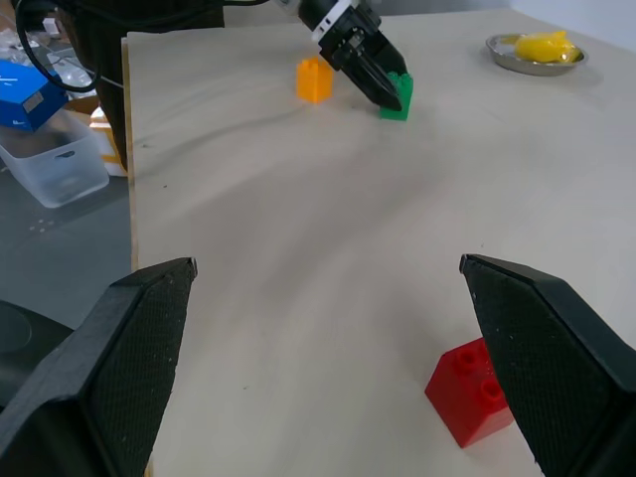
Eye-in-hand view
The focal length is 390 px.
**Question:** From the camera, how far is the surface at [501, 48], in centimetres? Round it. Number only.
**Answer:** 59

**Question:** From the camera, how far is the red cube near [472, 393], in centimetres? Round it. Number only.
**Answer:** 16

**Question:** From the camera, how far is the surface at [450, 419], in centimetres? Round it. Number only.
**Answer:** 18

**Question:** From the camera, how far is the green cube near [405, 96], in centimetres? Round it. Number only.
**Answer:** 41

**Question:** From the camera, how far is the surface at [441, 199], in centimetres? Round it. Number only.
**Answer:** 32

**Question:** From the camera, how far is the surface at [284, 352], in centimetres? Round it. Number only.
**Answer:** 22

